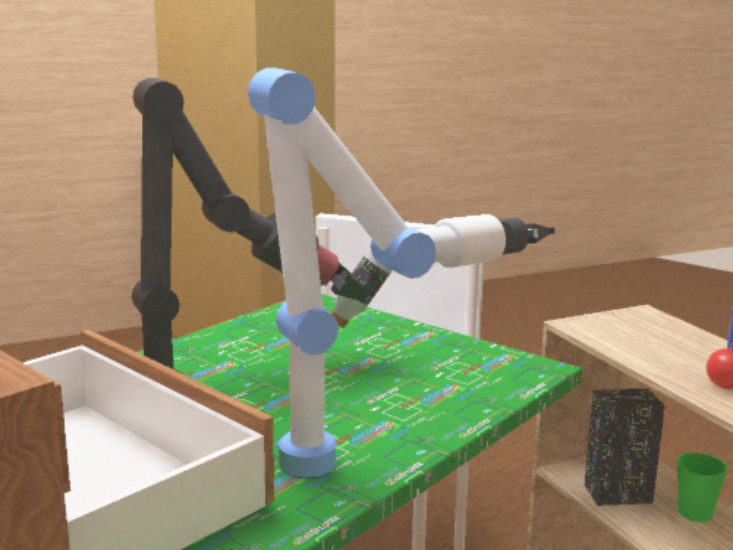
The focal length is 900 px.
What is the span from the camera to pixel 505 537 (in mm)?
2387

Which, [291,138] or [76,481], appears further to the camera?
[76,481]

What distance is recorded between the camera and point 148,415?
45.16 inches

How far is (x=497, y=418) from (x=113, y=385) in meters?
0.524

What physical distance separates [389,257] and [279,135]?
0.185 meters

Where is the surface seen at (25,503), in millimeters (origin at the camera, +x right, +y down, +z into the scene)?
(-295, 198, 784)

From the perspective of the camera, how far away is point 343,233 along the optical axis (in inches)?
86.74

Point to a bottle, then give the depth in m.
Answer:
(370, 280), 1.385 m

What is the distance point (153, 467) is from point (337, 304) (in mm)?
417

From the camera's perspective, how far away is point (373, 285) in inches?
54.65

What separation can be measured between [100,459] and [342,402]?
0.350 meters

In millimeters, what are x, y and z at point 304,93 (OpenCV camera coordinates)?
(-66, -193, 959)

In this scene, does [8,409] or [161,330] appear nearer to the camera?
[8,409]

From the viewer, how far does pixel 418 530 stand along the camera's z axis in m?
1.897

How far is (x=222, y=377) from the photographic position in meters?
1.381

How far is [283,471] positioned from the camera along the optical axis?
1114 millimetres

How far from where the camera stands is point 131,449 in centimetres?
114.2
